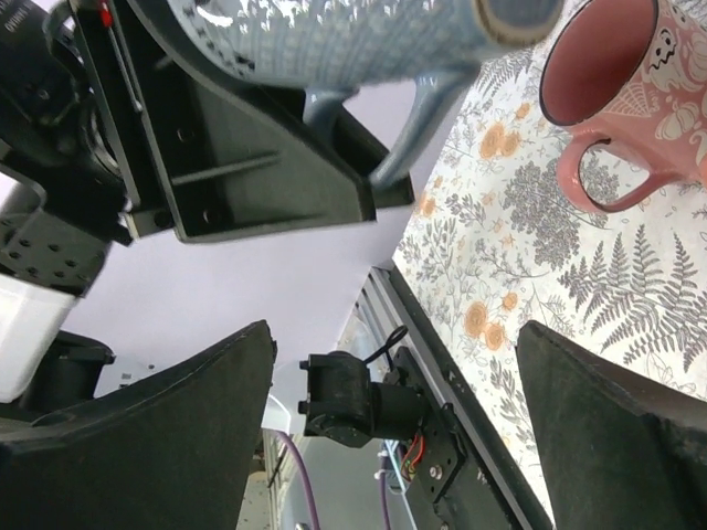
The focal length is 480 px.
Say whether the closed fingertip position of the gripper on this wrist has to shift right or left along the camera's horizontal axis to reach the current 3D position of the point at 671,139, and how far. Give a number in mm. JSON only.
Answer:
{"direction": "right", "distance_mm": 177}

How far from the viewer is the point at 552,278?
1.371 feet

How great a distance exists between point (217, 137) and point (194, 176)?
1.6cm

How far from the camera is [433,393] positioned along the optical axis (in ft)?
1.783

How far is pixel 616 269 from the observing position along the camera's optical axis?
0.356 meters

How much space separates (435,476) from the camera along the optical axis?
1.608 feet

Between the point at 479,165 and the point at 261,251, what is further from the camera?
the point at 261,251

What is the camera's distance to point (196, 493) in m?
0.095

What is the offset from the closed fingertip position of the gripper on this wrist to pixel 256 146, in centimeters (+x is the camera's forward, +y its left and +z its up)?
(1.1, 4.4, 5.9)

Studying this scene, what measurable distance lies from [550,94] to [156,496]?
1.037 ft

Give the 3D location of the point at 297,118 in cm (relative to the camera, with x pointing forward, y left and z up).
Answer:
(15.6, 1.8, 4.7)

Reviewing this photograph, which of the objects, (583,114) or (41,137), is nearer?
(41,137)

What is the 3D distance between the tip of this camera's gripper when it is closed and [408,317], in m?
0.513

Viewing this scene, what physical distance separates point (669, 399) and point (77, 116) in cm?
25.8

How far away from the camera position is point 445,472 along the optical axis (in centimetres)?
48.2

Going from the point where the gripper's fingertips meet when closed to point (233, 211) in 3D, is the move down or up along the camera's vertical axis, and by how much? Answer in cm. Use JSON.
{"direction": "up", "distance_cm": 4.0}

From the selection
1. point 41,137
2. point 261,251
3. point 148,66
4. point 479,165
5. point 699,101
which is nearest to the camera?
point 148,66

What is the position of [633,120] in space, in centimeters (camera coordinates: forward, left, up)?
(25.8, -16.0, 8.2)

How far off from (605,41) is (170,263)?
63.7 centimetres

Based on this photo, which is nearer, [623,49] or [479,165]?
[623,49]

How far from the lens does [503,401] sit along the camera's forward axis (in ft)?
1.438

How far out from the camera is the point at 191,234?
0.589ft

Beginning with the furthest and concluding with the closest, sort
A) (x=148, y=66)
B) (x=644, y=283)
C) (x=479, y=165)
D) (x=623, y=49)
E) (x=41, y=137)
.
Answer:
(x=479, y=165) → (x=644, y=283) → (x=623, y=49) → (x=41, y=137) → (x=148, y=66)

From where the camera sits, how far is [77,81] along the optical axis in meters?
0.226

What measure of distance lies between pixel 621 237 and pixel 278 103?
313 mm

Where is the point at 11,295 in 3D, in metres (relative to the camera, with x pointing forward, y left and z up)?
(0.309, 0.208, -0.019)

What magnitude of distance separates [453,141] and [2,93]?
0.542 meters
